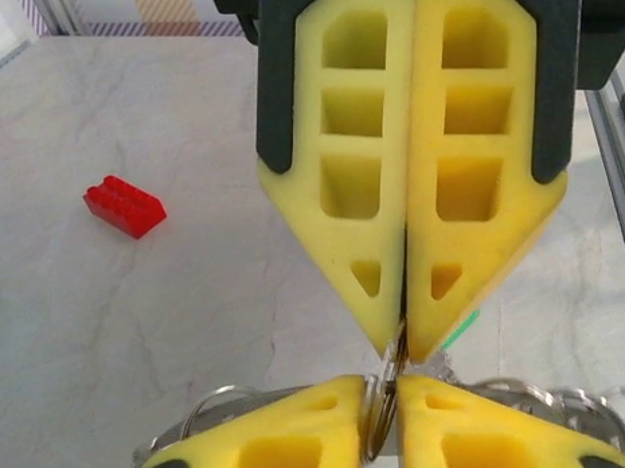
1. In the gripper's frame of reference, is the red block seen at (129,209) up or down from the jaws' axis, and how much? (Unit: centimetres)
down: 11.3
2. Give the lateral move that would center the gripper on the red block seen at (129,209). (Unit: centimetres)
left: 19.6
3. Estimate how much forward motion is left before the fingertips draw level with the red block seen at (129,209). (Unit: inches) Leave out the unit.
12.0
